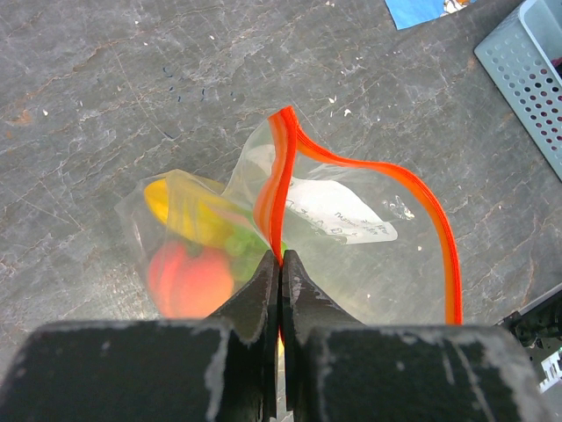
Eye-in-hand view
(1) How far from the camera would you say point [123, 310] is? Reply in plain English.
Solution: The depth of point [123, 310] is 34.1 cm.
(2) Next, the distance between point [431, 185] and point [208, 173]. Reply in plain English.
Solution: As the crow flies, point [431, 185] to point [208, 173] is 29.9 cm.
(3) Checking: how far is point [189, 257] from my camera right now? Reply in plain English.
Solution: Point [189, 257] lies at roughly 35.8 cm from the camera.
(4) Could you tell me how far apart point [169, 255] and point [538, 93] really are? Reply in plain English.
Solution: Between point [169, 255] and point [538, 93], the distance is 54.0 cm.
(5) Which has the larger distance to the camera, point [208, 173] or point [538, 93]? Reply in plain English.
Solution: Of point [208, 173] and point [538, 93], the one farther from the camera is point [538, 93].
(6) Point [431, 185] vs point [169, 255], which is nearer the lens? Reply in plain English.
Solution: When point [431, 185] and point [169, 255] are compared by distance to the camera, the closer is point [169, 255].
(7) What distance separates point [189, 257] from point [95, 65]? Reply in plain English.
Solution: Measured point to point, point [189, 257] and point [95, 65] are 21.9 cm apart.
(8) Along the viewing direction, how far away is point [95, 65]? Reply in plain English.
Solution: The distance between the camera and point [95, 65] comes out to 34.8 cm.
